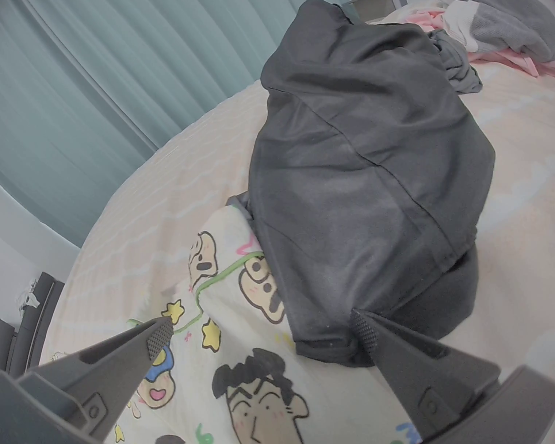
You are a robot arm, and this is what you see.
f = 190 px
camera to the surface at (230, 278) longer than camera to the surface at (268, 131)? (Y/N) N
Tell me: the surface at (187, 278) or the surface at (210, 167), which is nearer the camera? The surface at (187, 278)
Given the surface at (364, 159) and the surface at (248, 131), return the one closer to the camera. The surface at (364, 159)
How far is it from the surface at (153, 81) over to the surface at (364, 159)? Approximately 129.2 centimetres
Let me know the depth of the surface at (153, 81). Approximately 80.3 centimetres
